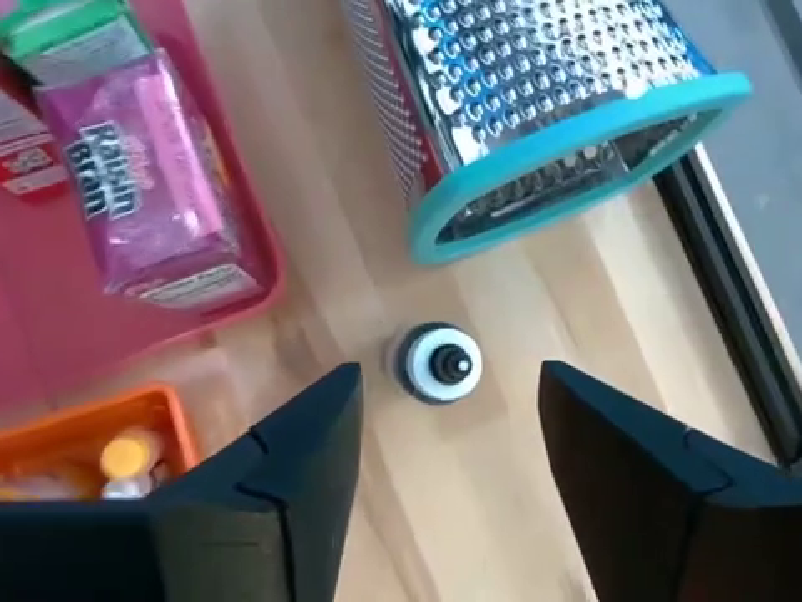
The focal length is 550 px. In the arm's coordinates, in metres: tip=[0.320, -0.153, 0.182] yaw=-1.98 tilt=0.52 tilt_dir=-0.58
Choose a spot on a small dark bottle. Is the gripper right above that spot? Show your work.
Small dark bottle: pixel (438, 365)
Going straight down, the gripper lands at: (414, 385)
Offset right in the image ≈ 0.009 m
Offset up in the image ≈ 0.008 m
Image right, in the arm's axes = (cos(yaw), sin(yaw)) = (cos(-1.98), sin(-1.98)) = (-0.398, -0.917)
Image up, in the arm's axes = (-sin(yaw), cos(yaw)) = (0.917, -0.398)
Move = offset right × image right + offset up × image up = 0.009 × (-0.398, -0.917) + 0.008 × (0.917, -0.398) = (0.004, -0.011) m
Target = tip + move = (0.320, -0.153) + (0.004, -0.011) = (0.324, -0.164) m
Distance to move = √(0.004² + (-0.011)²) = 0.012 m
Lined up (within 0.02 m)? 0.012 < 0.02, so yes
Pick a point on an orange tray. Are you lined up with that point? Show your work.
Orange tray: pixel (39, 443)
Going straight down, the gripper lands at: (414, 385)
Offset right in the image ≈ -0.159 m
Offset up in the image ≈ -0.025 m
Image right, in the arm's axes = (cos(yaw), sin(yaw)) = (cos(-1.98), sin(-1.98)) = (-0.398, -0.917)
Image up, in the arm's axes = (-sin(yaw), cos(yaw)) = (0.917, -0.398)
Move = offset right × image right + offset up × image up = -0.159 × (-0.398, -0.917) + (-0.025) × (0.917, -0.398) = (0.040, 0.156) m
Target = tip + move = (0.320, -0.153) + (0.040, 0.156) = (0.360, 0.003) m
Distance to move = √(0.040² + 0.156²) = 0.161 m
Lined up (within 0.02 m)? 0.161 ≥ 0.02, so no
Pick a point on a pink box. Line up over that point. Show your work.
Pink box: pixel (149, 193)
Going straight down, the gripper lands at: (414, 385)
Offset right in the image ≈ -0.085 m
Offset up in the image ≈ 0.059 m
Image right, in the arm's axes = (cos(yaw), sin(yaw)) = (cos(-1.98), sin(-1.98)) = (-0.398, -0.917)
Image up, in the arm's axes = (-sin(yaw), cos(yaw)) = (0.917, -0.398)
Move = offset right × image right + offset up × image up = -0.085 × (-0.398, -0.917) + 0.059 × (0.917, -0.398) = (0.088, 0.054) m
Target = tip + move = (0.320, -0.153) + (0.088, 0.054) = (0.408, -0.099) m
Distance to move = √(0.088² + 0.054²) = 0.103 m
Already lined up (within 0.02 m)? 0.103 ≥ 0.02, so no
